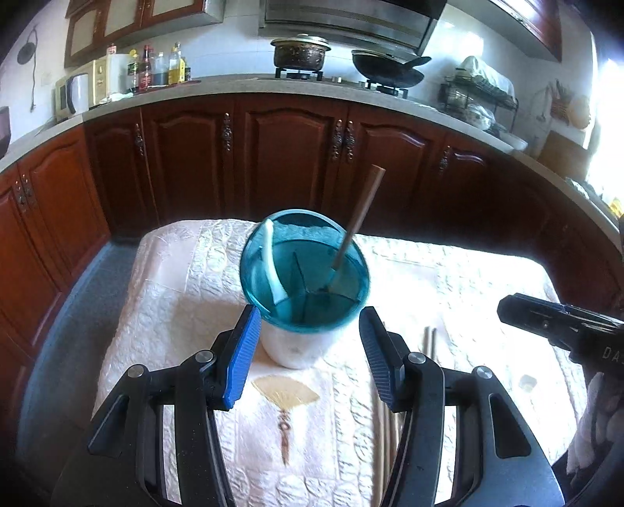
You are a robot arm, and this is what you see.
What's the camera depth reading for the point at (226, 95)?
25.9 in

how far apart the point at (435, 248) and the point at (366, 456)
13.4 in

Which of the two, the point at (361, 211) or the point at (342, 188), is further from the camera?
the point at (342, 188)

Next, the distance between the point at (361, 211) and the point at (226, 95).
29.4 in

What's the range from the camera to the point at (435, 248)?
15.0 in

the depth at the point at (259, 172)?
33.9 in

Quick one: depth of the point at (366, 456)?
7.0 in

